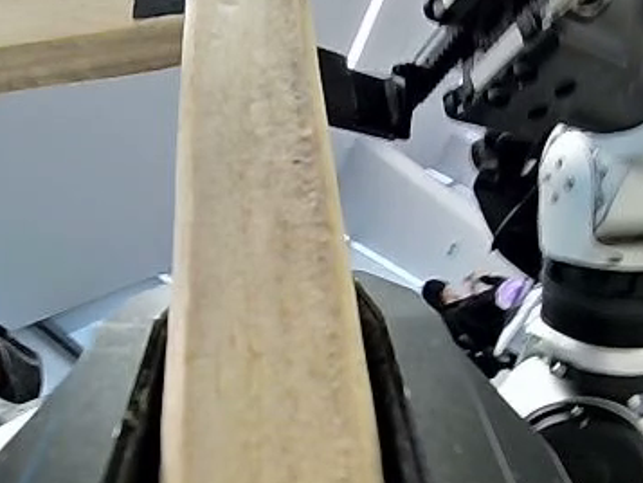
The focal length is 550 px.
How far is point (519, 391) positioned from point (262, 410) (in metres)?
0.259

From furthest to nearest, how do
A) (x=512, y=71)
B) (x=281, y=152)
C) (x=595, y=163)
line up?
1. (x=595, y=163)
2. (x=512, y=71)
3. (x=281, y=152)

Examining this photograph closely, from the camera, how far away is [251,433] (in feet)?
0.199

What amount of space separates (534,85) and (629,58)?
0.033 metres

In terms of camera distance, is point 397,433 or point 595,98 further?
point 595,98

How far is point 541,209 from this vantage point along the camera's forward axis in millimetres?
289

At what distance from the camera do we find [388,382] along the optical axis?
0.068 m

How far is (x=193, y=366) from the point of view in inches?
2.51

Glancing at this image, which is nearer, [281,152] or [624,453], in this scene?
[281,152]

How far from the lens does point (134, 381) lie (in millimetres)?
63

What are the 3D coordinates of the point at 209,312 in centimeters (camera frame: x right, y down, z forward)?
(-1.4, 0.9, 6.7)

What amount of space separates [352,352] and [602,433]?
0.841 ft

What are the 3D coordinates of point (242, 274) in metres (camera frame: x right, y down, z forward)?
(-0.010, 0.004, 0.071)

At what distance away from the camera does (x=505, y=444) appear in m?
0.061

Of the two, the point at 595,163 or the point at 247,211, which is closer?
the point at 247,211

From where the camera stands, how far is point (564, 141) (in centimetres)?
26.2

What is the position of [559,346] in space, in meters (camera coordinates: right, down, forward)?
(0.118, 0.053, 0.290)

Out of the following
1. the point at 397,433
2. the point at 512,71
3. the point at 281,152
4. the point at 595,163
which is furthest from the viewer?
the point at 595,163

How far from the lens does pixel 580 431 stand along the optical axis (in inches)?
10.78

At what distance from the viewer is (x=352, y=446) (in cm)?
6.1

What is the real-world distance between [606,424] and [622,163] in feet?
0.415

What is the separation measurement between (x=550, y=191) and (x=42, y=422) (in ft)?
0.857
